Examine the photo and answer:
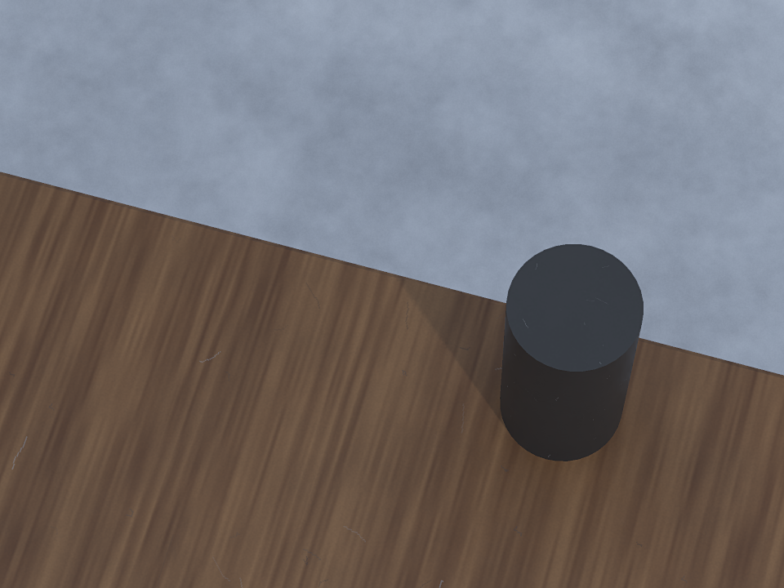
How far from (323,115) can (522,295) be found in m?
1.073

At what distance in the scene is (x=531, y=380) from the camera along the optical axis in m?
0.709

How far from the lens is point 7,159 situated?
1.750m

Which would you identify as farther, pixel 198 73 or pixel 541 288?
pixel 198 73

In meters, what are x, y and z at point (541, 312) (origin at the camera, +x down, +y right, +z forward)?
(0.006, 0.045, 0.696)

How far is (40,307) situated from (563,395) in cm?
19.6

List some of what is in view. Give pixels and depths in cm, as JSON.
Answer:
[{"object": "cylinder", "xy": [568, 350], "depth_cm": 69.1}]

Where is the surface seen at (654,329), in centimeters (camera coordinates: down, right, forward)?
(2.6, 19.2, 168.7)

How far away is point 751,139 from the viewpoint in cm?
174.3

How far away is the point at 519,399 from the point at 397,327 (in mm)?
72

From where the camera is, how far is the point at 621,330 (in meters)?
0.693

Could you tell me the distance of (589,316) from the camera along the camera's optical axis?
695 millimetres

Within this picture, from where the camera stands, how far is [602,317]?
0.694 m

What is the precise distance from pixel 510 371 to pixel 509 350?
1.4cm

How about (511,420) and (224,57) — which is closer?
(511,420)

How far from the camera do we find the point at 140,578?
75.9 cm

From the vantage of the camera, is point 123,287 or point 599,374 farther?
point 123,287

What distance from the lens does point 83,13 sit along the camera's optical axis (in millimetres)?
1795
